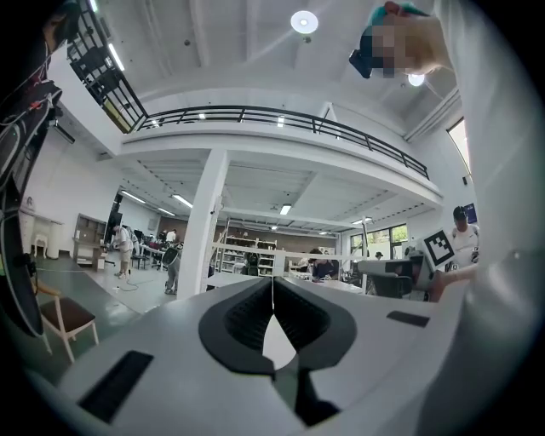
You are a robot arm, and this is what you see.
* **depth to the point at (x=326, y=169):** 1.71 meters.
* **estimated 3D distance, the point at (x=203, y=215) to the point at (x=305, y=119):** 2.50 meters.
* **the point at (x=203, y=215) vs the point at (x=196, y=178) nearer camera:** The point at (x=203, y=215).
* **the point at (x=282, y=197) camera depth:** 3.38 meters.
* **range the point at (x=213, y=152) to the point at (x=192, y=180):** 1.83 meters.
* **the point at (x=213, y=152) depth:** 1.52 meters.
